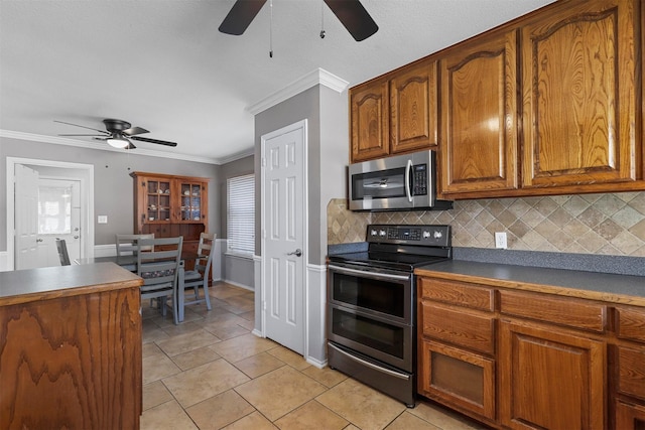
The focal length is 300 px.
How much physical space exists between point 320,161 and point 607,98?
1.74m

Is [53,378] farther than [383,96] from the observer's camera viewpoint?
No

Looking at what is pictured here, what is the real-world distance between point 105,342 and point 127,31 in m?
1.83

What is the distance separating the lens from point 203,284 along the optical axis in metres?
3.99

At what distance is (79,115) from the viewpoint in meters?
3.34

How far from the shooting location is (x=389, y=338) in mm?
2025

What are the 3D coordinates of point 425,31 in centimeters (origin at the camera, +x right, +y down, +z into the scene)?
(65, -115, 188)

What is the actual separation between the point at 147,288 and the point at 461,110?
134 inches

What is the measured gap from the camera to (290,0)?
159cm

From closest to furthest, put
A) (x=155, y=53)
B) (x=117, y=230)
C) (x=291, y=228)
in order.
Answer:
(x=155, y=53)
(x=291, y=228)
(x=117, y=230)

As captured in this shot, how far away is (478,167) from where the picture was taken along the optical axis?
6.38 ft

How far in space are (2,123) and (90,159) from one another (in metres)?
1.03

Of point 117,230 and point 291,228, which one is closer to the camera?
point 291,228

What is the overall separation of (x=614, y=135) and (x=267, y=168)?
249 cm

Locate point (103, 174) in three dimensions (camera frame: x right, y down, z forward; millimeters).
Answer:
(-3392, -624, 4637)

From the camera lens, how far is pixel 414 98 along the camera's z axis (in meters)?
2.25

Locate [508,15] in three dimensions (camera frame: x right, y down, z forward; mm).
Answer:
(1085, -1165, 1749)

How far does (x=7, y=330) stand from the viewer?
1.09 metres

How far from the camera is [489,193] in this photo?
6.33 feet

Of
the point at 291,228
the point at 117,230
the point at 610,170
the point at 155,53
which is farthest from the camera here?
the point at 117,230

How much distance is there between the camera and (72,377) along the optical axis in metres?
1.21

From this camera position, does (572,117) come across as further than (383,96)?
No

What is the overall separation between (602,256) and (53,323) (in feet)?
9.00
